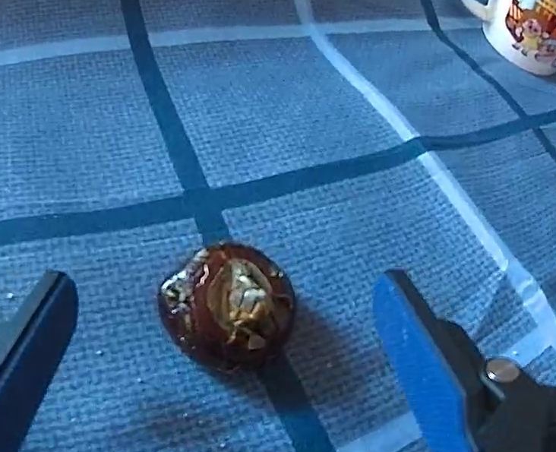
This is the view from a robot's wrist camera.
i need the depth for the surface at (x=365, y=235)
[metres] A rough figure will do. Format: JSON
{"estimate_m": 0.18}

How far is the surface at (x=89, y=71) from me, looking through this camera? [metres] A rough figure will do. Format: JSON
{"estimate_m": 0.20}

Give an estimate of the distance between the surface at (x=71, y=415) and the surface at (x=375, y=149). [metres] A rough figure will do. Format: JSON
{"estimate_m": 0.16}

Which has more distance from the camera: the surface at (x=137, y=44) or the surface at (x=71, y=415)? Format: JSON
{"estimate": "surface at (x=137, y=44)"}

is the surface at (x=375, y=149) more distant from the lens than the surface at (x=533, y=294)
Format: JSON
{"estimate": true}

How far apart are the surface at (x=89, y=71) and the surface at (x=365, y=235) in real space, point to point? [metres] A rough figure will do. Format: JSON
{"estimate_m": 0.14}

